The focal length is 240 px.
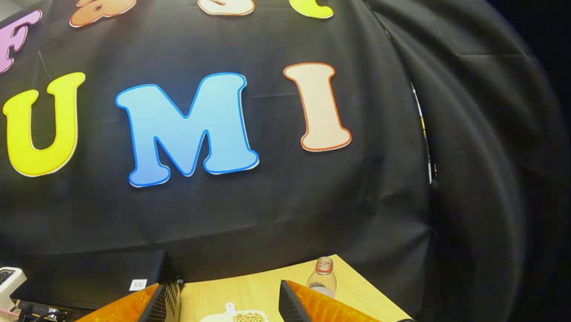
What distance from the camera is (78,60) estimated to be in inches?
16.94

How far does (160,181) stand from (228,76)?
0.362 m

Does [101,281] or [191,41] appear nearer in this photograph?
[101,281]

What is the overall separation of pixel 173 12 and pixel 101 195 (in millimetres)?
652

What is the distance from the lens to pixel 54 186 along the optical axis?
40.9cm

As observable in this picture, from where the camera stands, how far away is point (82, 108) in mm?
445

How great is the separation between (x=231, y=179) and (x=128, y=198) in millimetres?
279

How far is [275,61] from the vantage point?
0.640 metres

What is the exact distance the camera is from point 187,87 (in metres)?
0.554

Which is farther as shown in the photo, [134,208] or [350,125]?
[350,125]

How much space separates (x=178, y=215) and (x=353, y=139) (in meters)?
0.575

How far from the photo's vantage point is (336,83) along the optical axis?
71.2 cm

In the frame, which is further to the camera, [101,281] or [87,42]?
[87,42]

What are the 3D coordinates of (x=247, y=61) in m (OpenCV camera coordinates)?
(-0.086, -0.316, 0.612)

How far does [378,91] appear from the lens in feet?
2.473

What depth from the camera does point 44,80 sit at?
38.4cm

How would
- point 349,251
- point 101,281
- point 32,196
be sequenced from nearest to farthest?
point 101,281 → point 32,196 → point 349,251

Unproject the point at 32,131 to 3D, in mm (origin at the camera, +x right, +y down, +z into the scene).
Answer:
(-681, -131, 376)

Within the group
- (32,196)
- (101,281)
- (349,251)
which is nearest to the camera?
(101,281)

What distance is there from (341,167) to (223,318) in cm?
56.9

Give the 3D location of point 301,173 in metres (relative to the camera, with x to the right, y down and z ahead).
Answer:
(0.047, 0.038, 0.675)

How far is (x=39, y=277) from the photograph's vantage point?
240mm

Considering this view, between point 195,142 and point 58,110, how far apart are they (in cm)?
42.0
